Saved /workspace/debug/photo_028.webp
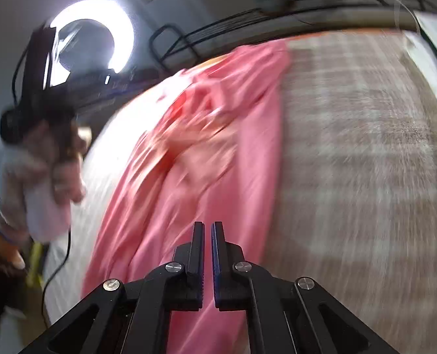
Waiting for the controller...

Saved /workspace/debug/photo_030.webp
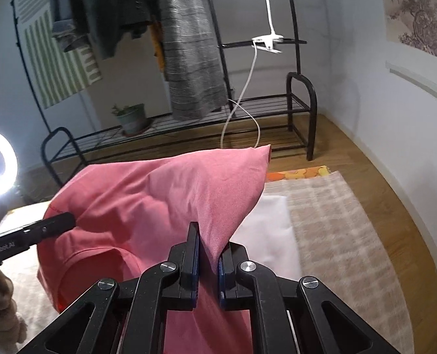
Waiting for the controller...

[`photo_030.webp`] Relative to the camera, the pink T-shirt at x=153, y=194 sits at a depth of eighteen centimetres.
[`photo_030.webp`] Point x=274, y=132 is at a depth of one hundred fifteen centimetres.
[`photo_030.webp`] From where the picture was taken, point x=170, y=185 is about sixteen centimetres away.
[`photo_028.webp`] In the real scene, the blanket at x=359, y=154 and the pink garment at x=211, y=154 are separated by fourteen centimetres, point to point.
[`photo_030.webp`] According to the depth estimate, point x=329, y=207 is thirty-two centimetres from the camera.
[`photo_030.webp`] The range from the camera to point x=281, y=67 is one hundred twelve centimetres.
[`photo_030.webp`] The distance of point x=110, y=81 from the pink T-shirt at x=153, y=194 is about one hundred thirty-one centimetres.
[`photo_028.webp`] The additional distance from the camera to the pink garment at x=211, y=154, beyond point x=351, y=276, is ten centimetres.
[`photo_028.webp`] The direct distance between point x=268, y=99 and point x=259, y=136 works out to six centimetres.
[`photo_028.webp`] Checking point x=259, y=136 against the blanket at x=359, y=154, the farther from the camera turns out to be point x=259, y=136.
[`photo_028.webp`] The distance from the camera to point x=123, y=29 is thirty-five centimetres.
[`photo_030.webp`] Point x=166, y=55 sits fifty-five centimetres from the camera.
